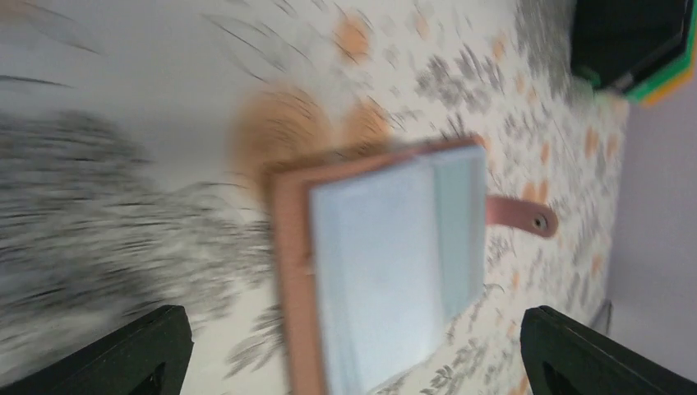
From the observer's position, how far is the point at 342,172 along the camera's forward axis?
13.5 cm

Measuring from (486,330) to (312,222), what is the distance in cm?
21.5

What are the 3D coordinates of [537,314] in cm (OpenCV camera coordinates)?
(4.6, 2.9, 8.6)

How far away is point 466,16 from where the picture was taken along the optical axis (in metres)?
0.20

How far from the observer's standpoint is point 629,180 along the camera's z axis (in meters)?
0.71

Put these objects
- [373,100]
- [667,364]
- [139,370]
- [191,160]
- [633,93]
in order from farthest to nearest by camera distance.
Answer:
[667,364] → [633,93] → [373,100] → [191,160] → [139,370]

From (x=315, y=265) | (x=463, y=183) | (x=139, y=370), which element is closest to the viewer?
(x=139, y=370)

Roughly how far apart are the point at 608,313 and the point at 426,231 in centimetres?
82.4

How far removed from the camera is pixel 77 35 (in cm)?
7.9

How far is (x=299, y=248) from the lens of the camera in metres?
0.13

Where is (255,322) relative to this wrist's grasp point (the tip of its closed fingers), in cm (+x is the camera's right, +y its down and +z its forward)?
(-3.5, 0.9, 2.7)

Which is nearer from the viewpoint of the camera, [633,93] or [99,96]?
[99,96]

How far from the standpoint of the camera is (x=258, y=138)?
4.52 inches

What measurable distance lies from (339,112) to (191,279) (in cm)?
7.9

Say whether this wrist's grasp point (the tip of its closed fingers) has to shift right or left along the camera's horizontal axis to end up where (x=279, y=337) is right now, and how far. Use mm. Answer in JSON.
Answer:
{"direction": "left", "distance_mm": 28}

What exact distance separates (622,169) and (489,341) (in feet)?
2.11

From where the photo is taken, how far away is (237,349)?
0.12 metres

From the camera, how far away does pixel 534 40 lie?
0.27 metres

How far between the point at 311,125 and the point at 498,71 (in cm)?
16.5

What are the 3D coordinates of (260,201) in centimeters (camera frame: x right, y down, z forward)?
(-3.0, 0.2, 11.8)

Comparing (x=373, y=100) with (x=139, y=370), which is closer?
(x=139, y=370)

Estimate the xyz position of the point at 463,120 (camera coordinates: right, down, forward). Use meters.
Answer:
(0.067, -0.045, 0.209)

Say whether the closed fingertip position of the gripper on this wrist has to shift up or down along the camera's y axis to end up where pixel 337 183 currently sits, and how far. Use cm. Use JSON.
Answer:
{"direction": "up", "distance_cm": 3.9}

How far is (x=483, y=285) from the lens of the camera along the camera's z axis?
242 mm

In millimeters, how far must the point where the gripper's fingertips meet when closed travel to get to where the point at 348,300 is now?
45

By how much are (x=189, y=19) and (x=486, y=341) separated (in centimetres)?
28.9

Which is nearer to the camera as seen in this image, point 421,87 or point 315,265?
point 315,265
